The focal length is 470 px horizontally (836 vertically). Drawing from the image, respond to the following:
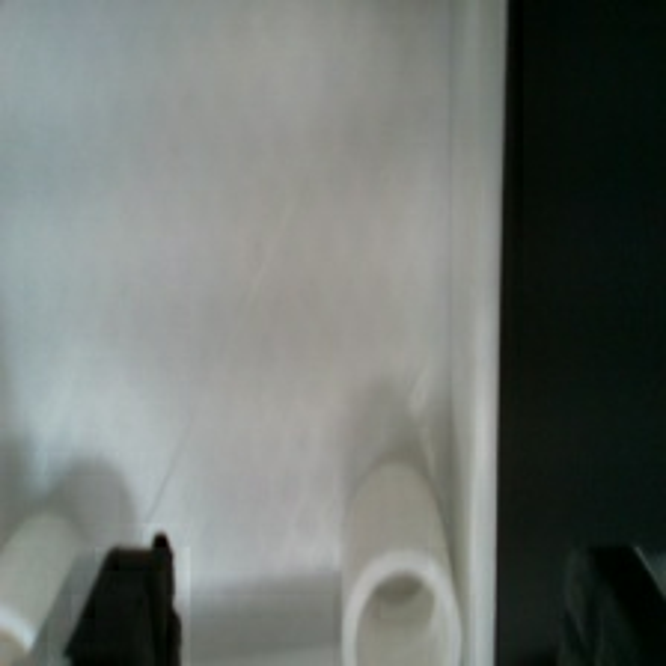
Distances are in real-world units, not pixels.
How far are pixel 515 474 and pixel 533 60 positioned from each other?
0.072 metres

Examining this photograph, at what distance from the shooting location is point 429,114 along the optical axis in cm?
13.2

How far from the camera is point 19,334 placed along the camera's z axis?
144 mm

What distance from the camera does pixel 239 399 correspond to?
5.82 inches

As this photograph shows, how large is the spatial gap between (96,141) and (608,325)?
153mm

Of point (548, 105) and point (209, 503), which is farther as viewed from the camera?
point (209, 503)

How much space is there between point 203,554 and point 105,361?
0.155 ft

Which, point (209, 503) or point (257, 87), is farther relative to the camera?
point (209, 503)

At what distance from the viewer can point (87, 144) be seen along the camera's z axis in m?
0.134

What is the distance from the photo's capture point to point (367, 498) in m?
0.147

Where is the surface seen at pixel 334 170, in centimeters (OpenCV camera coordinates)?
(-0.1, -2.5, 13.5)

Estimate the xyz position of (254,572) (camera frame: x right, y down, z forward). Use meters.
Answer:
(-0.028, 0.046, 0.158)

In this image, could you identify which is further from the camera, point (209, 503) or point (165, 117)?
point (209, 503)

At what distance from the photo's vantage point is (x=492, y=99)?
0.131m

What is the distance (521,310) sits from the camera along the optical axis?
0.142 m

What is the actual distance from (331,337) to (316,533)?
0.039 m

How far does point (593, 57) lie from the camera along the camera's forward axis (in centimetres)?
13.0

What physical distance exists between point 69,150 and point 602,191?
0.153m

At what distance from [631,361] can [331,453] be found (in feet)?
0.309

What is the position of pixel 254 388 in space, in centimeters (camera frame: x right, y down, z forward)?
(-2.6, 1.1, 14.7)

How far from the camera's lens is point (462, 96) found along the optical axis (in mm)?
131
